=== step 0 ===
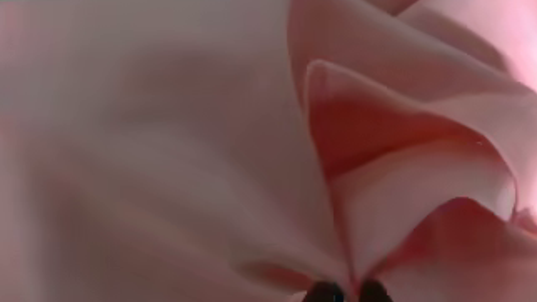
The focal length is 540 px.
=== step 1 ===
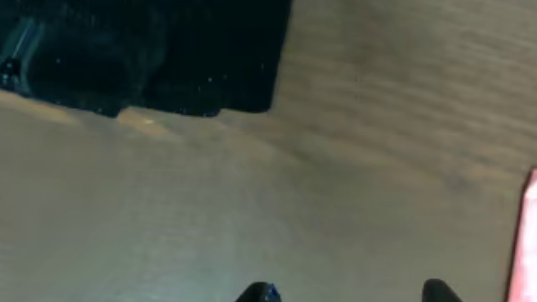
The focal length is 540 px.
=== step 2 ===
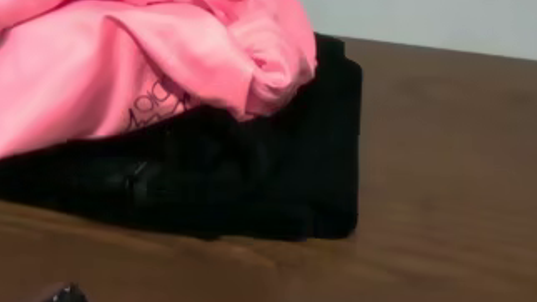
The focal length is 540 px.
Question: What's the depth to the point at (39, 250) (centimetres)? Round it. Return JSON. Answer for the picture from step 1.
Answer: {"value_cm": 32}

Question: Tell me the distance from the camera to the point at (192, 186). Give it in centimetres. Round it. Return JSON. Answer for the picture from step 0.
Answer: {"value_cm": 14}

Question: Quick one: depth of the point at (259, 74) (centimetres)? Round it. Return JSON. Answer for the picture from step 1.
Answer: {"value_cm": 33}

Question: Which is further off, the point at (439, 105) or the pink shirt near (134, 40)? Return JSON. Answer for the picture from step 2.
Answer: {"value": "point at (439, 105)"}

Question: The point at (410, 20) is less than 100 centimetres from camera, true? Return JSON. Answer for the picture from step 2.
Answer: {"value": true}

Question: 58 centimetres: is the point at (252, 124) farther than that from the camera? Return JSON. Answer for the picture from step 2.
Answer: {"value": false}

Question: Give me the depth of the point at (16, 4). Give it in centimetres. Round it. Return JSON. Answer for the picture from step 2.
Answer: {"value_cm": 29}

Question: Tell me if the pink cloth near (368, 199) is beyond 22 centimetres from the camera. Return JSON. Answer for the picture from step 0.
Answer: {"value": false}

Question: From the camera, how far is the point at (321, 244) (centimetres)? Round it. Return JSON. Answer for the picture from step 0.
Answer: {"value_cm": 13}

